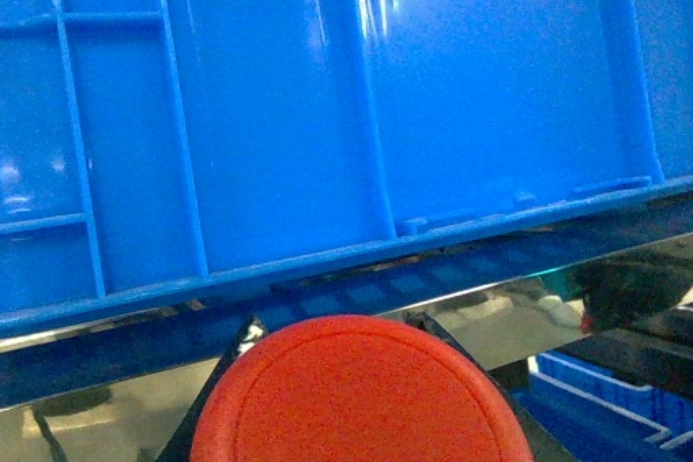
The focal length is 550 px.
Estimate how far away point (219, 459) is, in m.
0.062
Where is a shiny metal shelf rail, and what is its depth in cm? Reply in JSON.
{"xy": [17, 395], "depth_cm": 14.1}
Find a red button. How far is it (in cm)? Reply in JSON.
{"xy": [351, 419], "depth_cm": 6.8}
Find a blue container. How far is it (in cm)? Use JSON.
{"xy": [415, 75], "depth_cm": 16.0}
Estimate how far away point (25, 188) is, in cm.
12.0
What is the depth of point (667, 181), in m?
0.189
